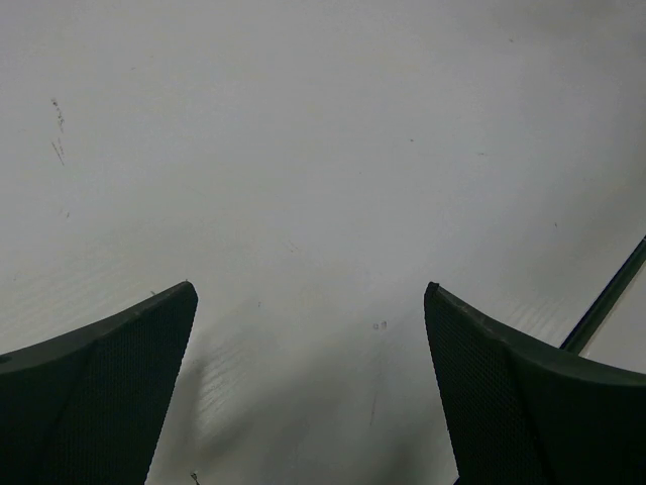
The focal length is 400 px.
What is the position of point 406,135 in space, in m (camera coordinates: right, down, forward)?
(0.059, -0.077, 0.278)

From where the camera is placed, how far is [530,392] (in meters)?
0.074

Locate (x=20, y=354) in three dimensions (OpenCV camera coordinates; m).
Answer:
(-0.064, 0.023, 0.082)

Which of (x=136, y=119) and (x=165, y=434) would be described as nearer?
(x=165, y=434)

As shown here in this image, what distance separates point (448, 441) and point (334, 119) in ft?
0.673

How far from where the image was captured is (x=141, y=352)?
108mm

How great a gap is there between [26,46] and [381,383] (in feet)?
0.925

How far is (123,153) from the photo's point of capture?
0.728 ft

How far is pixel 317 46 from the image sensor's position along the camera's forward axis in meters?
0.293

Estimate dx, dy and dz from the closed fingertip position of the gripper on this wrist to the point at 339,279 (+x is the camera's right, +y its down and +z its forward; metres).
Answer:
(0.015, 0.002, 0.074)

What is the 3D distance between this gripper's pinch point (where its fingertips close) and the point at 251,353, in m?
0.066

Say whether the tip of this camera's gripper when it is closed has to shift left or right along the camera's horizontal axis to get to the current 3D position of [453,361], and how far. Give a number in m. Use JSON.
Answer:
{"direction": "right", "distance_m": 0.045}

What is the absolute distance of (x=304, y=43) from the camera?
0.954ft

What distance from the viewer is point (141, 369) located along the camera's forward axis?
10.8 cm

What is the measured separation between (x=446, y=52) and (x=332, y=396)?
0.287 meters

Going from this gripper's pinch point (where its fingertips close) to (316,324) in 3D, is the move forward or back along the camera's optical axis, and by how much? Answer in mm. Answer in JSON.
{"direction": "forward", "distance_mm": 61}

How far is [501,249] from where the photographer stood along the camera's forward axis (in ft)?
0.851

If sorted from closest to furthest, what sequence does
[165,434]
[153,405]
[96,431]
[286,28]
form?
[96,431] → [153,405] → [165,434] → [286,28]

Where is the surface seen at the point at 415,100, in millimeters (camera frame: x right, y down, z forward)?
(69, -109, 295)

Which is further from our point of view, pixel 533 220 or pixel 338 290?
pixel 533 220

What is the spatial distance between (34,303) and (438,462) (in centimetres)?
20.9

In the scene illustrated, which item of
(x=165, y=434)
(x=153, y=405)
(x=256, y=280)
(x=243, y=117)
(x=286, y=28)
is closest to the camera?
(x=153, y=405)

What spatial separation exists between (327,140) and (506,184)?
0.133 metres

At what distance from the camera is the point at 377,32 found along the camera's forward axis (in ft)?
1.037

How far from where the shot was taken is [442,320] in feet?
0.425

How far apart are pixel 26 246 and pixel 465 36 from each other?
359 millimetres
